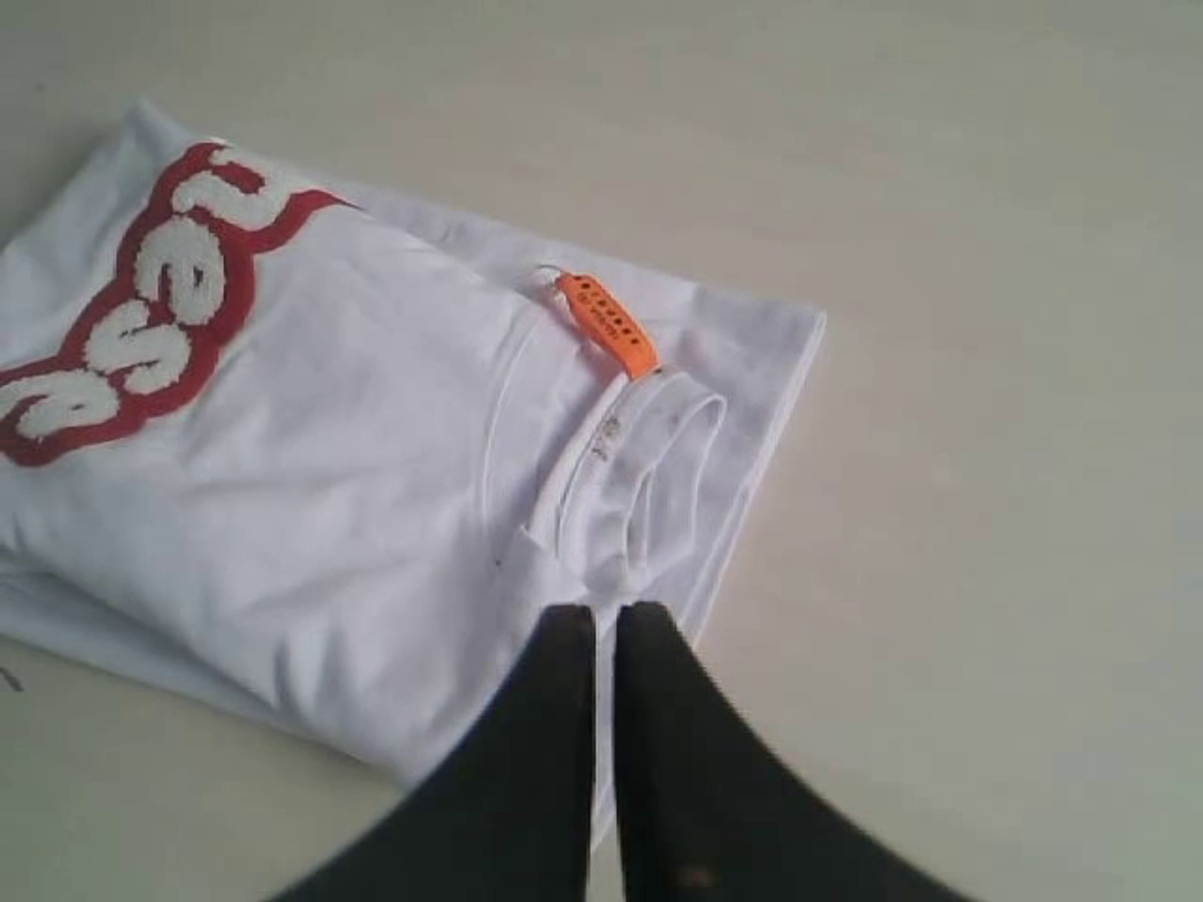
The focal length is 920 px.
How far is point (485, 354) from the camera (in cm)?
36.1
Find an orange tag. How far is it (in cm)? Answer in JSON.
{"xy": [598, 314], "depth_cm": 35.9}
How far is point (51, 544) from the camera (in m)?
0.320
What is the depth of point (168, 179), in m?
0.399
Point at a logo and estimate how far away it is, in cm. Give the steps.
Position in the image: (140, 352)
Edge pixels: (32, 465), (274, 168)
Size in the image = √((274 - 32)² + (465 - 168)²) = 383 px
Physical size ≈ 15.4 cm
Depth = focal length × physical size / size in the image = 920 × 15.4 / 383 = 37.0 cm
